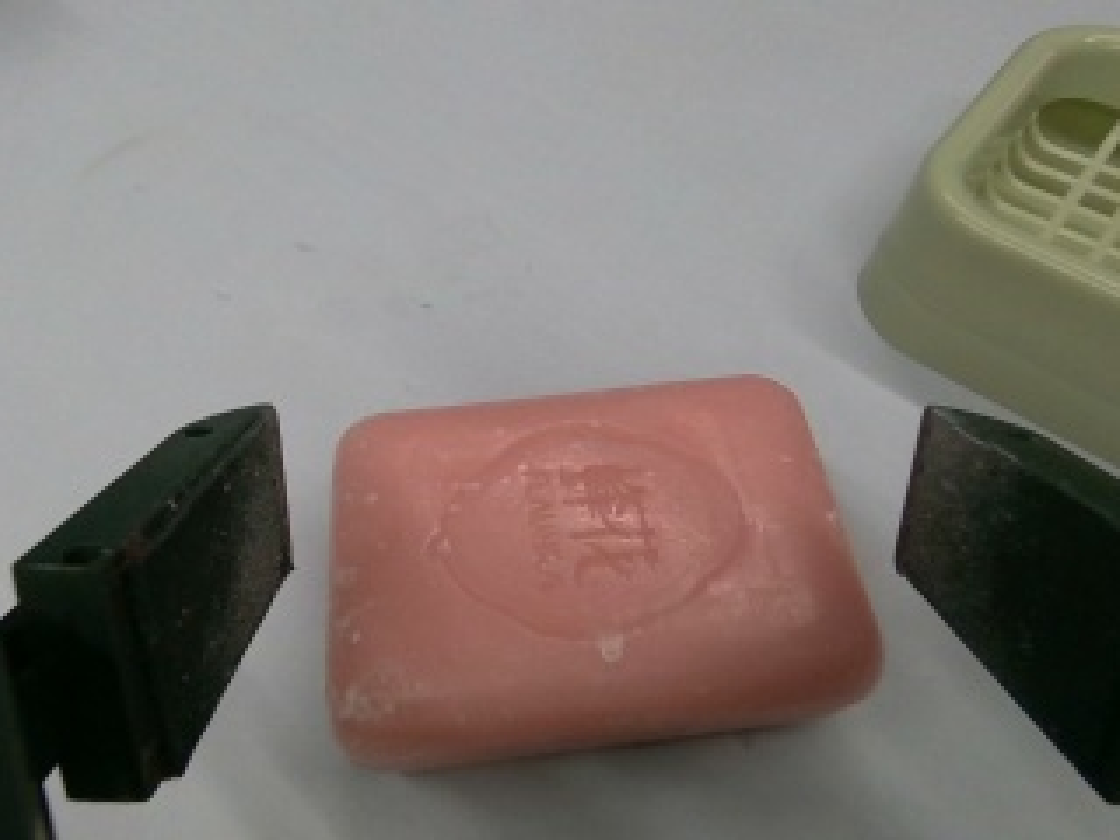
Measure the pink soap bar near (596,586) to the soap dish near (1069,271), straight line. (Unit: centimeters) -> 9.9 centimeters
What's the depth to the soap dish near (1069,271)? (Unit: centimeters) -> 13.0 centimeters
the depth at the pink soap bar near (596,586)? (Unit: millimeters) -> 106 millimeters
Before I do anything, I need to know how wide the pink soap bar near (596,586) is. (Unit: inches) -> 2.0 inches
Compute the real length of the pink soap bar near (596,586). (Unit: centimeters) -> 7.5 centimeters
